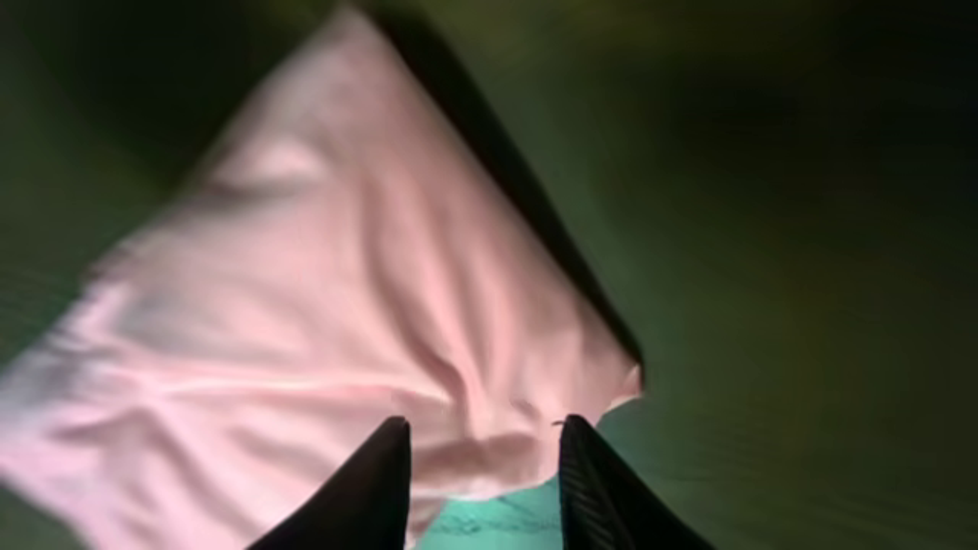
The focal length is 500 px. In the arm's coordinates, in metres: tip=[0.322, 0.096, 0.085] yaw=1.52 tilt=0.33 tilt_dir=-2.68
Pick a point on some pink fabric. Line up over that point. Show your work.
Pink fabric: pixel (344, 295)
Spot straight below the gripper: (523, 342)
Error right in the image ≈ -0.061 m
Error up in the image ≈ 0.016 m
Image right, in the arm's axes = (cos(yaw), sin(yaw)) = (cos(1.52), sin(1.52)) = (0.051, 0.999)
Image up, in the arm's axes = (-sin(yaw), cos(yaw)) = (-0.999, 0.051)
Move = error right × image right + error up × image up = -0.061 × (0.051, 0.999) + 0.016 × (-0.999, 0.051) = (-0.019, -0.060) m
New position = tip + move = (0.322, 0.096) + (-0.019, -0.060) = (0.303, 0.036) m
Length of the move = √((-0.019)² + (-0.060)²) = 0.063 m
Lined up already (within 0.02 m)? 0.063 ≥ 0.02, so no
